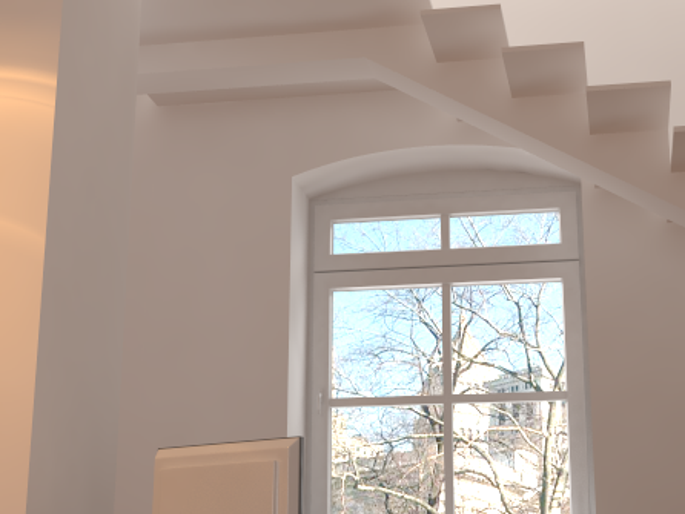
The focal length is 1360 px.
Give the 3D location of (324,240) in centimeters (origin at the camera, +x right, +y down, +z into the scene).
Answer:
(-8, -8, 645)

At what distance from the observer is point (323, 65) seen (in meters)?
5.63

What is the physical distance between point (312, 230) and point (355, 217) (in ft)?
0.72

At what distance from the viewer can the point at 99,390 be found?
4.61 meters

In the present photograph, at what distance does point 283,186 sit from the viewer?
620 cm

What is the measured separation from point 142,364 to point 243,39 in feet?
5.02

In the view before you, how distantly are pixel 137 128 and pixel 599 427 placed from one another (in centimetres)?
255

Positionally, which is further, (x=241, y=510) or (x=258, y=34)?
(x=258, y=34)

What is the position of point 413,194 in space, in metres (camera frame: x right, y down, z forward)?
(0.34, -0.30, 6.44)

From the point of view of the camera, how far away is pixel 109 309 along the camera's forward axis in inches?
187

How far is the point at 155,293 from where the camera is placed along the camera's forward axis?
20.3ft

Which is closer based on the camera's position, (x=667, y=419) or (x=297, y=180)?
(x=667, y=419)

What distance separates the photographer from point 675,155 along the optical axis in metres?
4.98

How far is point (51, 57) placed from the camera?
14.4 feet

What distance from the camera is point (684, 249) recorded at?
18.9ft

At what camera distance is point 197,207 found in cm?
627

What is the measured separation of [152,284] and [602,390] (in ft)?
6.78

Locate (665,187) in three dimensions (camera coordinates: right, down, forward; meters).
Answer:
(1.23, -0.26, 5.15)

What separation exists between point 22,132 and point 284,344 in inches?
78.0

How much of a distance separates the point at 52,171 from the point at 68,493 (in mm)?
1014

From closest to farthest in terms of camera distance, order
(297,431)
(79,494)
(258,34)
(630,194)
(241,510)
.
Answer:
(241,510) < (79,494) < (630,194) < (258,34) < (297,431)

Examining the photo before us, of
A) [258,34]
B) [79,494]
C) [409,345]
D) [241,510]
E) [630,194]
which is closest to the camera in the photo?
[241,510]

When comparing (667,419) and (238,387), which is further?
(238,387)
